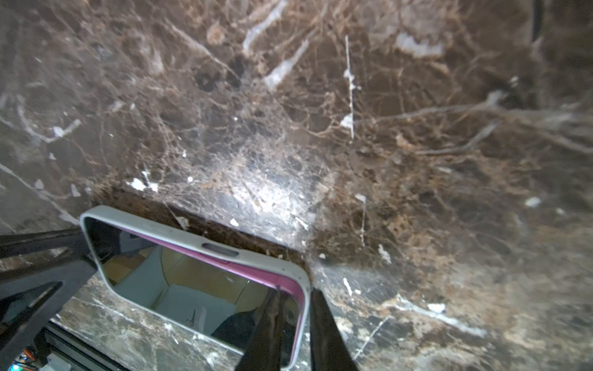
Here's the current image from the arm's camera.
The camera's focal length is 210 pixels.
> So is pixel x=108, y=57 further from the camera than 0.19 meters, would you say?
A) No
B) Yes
A) No
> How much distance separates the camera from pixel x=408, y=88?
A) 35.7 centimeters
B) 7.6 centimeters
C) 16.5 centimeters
B) 7.6 centimeters
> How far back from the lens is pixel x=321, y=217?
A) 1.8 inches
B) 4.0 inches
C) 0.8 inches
B) 4.0 inches
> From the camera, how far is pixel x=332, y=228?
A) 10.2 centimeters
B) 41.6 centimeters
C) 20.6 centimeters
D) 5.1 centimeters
A) 10.2 centimeters
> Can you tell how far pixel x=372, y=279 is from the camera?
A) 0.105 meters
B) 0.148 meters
A) 0.105 meters
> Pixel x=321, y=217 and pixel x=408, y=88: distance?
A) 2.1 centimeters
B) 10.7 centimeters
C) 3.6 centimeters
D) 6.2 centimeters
D) 6.2 centimeters
